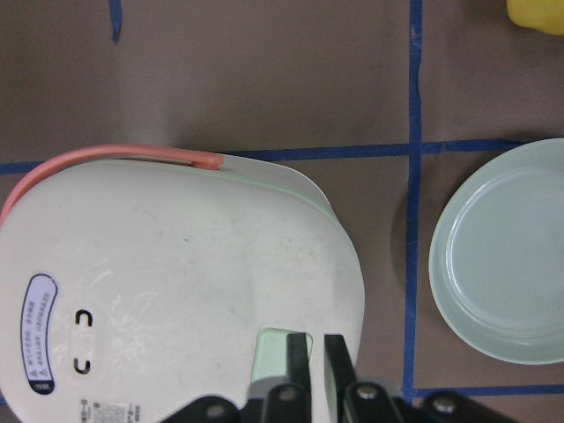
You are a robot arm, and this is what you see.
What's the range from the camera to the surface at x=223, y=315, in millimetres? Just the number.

188

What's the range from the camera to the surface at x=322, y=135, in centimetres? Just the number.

35.1

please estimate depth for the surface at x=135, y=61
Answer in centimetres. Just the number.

34.3

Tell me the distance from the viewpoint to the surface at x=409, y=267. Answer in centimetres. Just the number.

37.4

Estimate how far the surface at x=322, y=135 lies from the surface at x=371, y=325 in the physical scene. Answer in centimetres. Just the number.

18.5

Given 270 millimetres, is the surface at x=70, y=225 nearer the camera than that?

Yes

